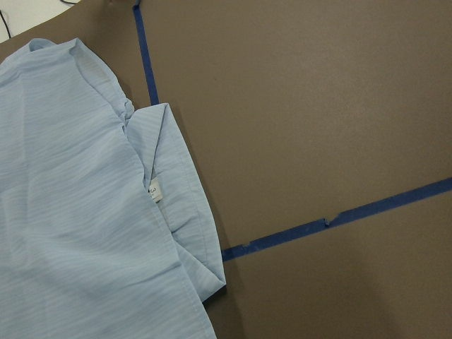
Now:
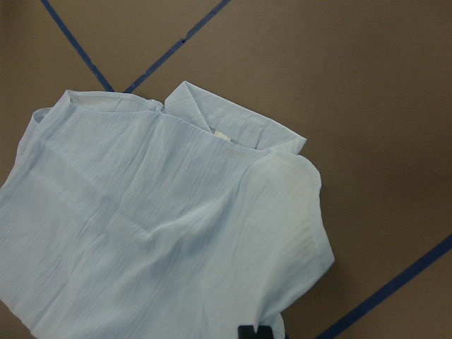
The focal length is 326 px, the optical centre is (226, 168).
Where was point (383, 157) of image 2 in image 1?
out of view
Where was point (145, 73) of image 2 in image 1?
[247, 245]
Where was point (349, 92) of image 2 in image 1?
out of view
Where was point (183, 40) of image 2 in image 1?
[328, 224]
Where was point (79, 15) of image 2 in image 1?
[182, 100]
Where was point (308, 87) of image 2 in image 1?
out of view
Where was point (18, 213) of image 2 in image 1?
out of view
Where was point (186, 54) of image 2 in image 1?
[324, 251]
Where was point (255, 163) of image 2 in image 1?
out of view
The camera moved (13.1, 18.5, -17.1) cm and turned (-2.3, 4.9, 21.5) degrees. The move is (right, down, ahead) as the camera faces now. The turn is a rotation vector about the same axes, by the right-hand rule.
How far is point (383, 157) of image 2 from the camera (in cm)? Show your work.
In image 1: out of view, so can't triangulate
Depth by eye ~ 34.7 cm
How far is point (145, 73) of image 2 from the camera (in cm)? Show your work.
In image 1: (247, 245)
Lens distortion: small
Corrected for the turn = (247, 245) rotated by (2.3, -4.9, -21.5) degrees = (244, 224)
Disparity in y = 224 - 73 = 151 px
Pixels from centre = 224 - 168 = 56 px
Depth = (focal length * move down - pixels from centre * move ahead) / disparity = (326 * 18.5 - 56 * (-17.1)) / 151 = (6031 - (-957.6)) / 151 = 6988.6 / 151 = 46.3 cm
